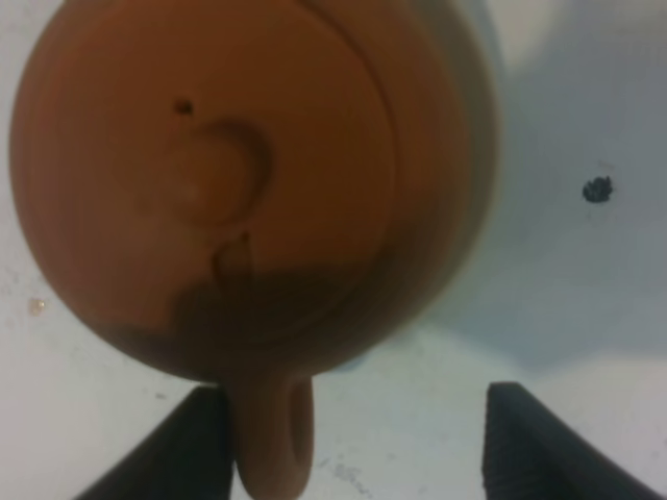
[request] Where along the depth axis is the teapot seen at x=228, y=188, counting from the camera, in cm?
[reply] 9.4
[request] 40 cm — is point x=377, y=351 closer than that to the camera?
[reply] Yes.
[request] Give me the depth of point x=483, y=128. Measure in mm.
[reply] 158
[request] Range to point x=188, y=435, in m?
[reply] 0.096
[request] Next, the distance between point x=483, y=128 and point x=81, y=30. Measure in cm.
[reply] 9.7
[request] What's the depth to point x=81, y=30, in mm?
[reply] 97
